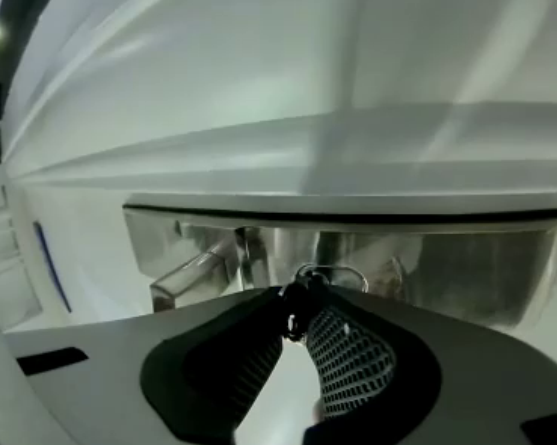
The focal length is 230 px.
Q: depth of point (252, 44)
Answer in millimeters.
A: The depth is 76 millimeters.
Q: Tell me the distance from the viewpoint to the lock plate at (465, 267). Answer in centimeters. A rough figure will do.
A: Around 10 centimeters.
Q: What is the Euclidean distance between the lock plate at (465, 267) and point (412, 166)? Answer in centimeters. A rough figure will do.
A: That's roughly 7 centimeters.
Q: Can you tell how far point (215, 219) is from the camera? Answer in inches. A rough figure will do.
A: Roughly 6 inches from the viewpoint.
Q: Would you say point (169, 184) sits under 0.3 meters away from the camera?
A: yes
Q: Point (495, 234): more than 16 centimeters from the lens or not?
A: no
